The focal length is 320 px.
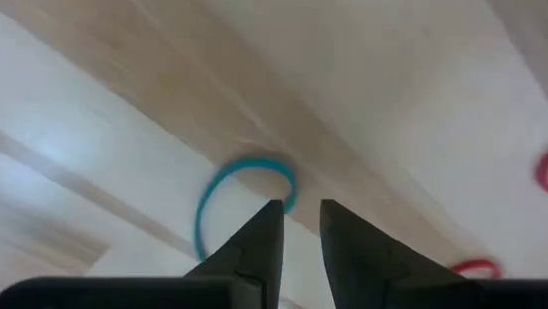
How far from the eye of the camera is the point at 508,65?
9.9cm

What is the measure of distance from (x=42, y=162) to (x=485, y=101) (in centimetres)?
15.3

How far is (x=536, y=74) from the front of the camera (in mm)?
101

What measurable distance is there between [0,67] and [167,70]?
4.9 cm

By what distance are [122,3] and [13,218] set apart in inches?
3.97

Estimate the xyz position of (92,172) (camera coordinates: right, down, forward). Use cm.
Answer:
(-6.6, 0.7, 11.6)

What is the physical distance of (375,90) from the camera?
4.01 inches

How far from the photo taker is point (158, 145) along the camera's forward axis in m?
0.110

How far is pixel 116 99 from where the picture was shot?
0.100m

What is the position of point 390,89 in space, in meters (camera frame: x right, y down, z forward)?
(0.036, -0.020, 0.102)

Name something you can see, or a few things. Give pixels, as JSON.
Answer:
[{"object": "blue-grey band", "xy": [242, 197]}]

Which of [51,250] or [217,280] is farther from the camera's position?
[51,250]

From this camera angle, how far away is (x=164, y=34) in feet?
0.295

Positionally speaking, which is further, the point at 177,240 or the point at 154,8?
the point at 177,240

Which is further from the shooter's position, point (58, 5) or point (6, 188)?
point (6, 188)

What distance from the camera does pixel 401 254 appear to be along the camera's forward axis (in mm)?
68

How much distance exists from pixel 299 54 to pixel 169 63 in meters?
0.038

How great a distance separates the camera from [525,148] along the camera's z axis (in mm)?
117
